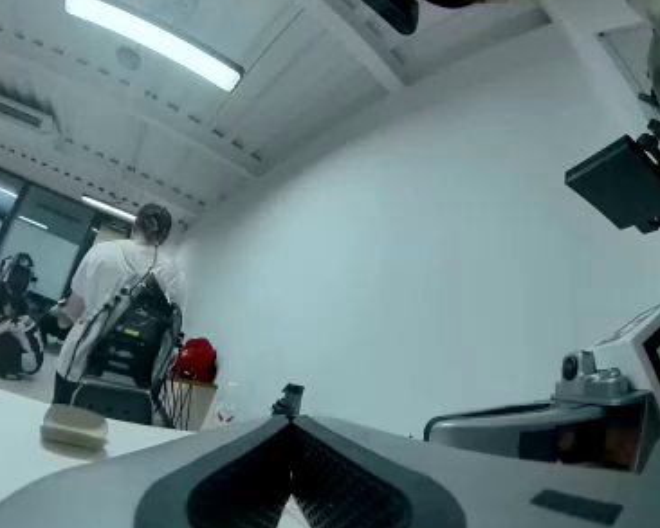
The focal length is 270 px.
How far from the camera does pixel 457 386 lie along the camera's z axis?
76.7cm

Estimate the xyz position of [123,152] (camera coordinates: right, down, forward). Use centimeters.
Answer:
(-252.6, -148.1, 273.9)

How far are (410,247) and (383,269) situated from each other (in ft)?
0.47

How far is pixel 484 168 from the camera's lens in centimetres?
99.3

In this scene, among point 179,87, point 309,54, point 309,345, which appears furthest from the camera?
point 179,87

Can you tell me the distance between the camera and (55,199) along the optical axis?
2.93 metres

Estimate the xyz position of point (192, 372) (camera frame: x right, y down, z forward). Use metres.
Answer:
(-0.955, 0.757, 1.654)

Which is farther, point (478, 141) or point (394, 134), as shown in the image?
point (394, 134)

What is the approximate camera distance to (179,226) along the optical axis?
462.9cm

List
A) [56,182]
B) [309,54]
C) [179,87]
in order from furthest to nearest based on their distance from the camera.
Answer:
[56,182] → [179,87] → [309,54]

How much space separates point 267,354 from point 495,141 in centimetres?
149.4

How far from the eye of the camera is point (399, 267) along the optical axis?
3.609 ft

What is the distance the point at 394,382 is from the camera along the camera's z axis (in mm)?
908

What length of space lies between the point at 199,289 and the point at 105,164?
7.551 ft

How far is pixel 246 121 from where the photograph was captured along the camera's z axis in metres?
2.21

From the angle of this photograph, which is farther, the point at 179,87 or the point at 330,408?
the point at 179,87

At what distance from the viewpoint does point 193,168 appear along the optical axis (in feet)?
9.85

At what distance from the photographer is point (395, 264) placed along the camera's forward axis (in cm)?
111.7

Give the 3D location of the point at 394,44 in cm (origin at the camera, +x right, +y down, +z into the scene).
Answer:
(41.6, -131.2, 141.8)

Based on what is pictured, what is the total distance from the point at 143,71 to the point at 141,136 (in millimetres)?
976

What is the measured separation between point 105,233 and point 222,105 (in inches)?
122.78

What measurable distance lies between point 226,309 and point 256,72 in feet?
6.02

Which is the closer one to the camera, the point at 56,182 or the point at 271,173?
the point at 271,173
